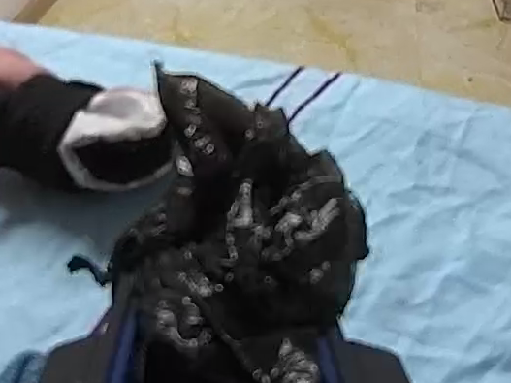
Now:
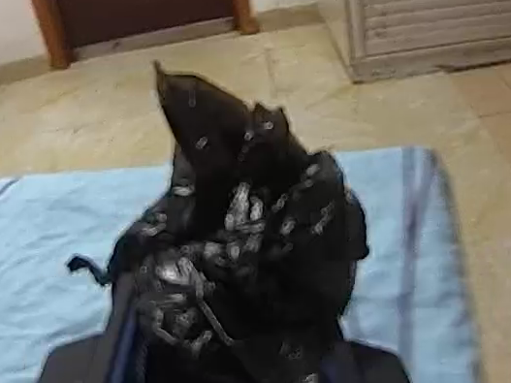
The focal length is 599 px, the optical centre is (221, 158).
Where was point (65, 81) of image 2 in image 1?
out of view
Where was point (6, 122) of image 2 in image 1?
out of view
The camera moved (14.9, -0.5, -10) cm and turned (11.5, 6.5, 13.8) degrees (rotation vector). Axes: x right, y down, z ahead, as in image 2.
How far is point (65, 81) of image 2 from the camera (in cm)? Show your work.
Match in image 1: out of view, so can't triangulate
Depth ≈ 243.9 cm
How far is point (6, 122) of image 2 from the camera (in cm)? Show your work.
Match in image 1: out of view, so can't triangulate
Depth ≈ 222.2 cm
